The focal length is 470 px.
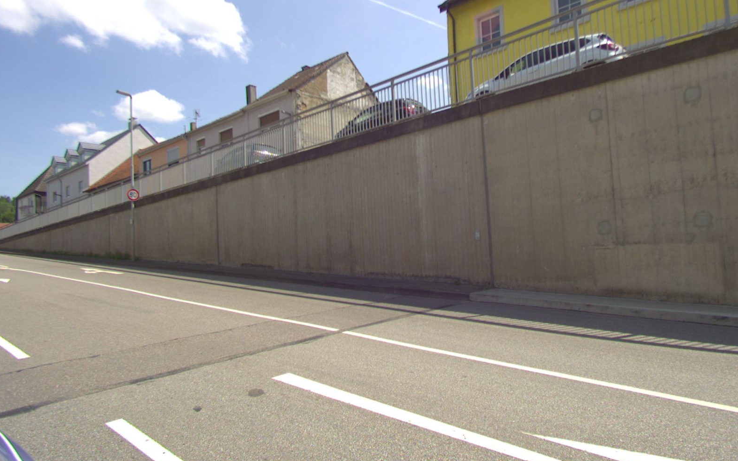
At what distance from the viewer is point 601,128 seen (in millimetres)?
8798

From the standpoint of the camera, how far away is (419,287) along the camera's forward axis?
1058 centimetres

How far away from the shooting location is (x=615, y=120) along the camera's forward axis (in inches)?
340

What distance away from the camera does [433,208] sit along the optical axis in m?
11.4

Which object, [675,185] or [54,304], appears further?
[54,304]

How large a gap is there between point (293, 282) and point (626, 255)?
858 centimetres

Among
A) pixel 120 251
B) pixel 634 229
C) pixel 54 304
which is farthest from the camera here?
pixel 120 251

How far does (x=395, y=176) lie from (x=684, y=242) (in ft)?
21.9

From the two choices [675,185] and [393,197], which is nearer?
[675,185]

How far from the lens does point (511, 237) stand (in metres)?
10.0

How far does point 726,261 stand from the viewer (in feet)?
24.6

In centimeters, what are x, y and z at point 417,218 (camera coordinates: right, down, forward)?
(124, -30, 1179)

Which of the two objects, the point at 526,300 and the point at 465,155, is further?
the point at 465,155

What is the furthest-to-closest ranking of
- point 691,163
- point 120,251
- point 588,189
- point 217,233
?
1. point 120,251
2. point 217,233
3. point 588,189
4. point 691,163

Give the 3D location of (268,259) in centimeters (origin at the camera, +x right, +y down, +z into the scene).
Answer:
(-345, 98, 1623)

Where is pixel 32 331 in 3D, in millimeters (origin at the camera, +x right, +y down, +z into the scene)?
(-5187, 1522, 7425)

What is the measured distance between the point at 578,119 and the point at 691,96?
6.18 ft

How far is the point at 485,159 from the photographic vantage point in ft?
34.3

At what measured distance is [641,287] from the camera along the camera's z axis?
27.3 ft

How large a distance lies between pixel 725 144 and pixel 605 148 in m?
1.88

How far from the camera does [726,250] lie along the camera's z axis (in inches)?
295

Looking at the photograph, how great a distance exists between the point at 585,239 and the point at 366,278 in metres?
5.81

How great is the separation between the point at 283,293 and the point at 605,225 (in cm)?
725
